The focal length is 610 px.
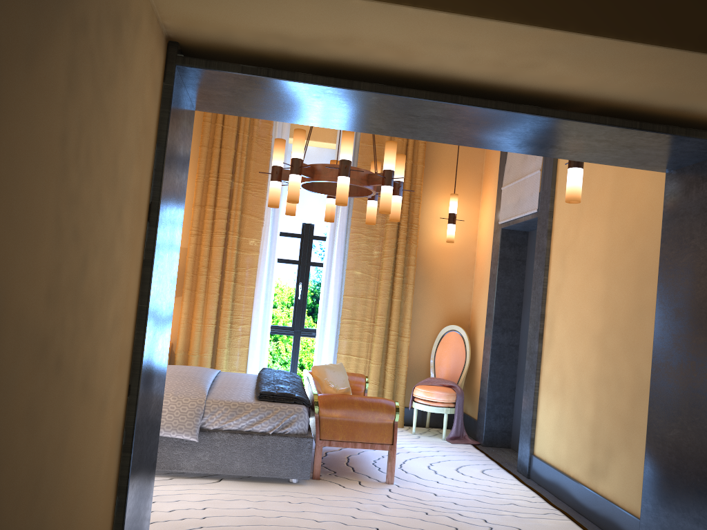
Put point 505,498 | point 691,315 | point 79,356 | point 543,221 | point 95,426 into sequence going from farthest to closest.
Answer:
point 543,221, point 505,498, point 691,315, point 95,426, point 79,356

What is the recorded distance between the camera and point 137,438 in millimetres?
2358

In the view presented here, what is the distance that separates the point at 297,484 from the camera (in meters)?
4.16

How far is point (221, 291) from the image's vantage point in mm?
6386

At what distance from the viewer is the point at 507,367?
6058mm

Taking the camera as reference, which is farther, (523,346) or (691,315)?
(523,346)

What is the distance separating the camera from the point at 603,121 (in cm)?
257

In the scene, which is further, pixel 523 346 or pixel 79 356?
pixel 523 346

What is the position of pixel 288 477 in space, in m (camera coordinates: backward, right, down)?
(-4.12, -0.43, 1.34)

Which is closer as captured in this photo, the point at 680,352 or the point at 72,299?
the point at 72,299

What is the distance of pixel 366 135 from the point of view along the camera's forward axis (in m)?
6.63

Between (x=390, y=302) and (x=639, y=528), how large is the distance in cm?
377

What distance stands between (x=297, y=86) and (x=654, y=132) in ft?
4.99

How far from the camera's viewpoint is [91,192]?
5.30 feet

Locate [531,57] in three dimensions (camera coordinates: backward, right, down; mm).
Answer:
(-2194, 640, -790)

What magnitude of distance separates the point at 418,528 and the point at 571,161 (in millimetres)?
2314

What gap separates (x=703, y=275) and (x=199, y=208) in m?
4.80

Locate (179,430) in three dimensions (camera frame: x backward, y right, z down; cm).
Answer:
(-395, -112, 99)

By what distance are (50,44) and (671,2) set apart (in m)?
1.89

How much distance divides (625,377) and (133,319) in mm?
2969

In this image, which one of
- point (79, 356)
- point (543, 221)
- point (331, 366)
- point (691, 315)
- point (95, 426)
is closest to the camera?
point (79, 356)

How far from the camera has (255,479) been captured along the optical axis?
164 inches

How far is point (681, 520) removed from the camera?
2.85 metres
